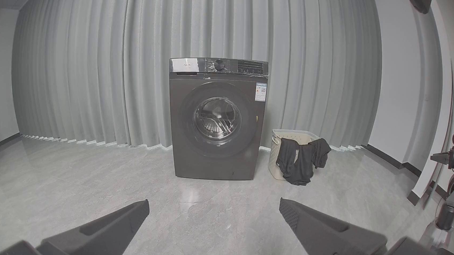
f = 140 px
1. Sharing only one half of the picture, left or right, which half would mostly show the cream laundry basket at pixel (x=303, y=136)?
right
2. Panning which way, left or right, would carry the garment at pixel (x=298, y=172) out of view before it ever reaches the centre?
left
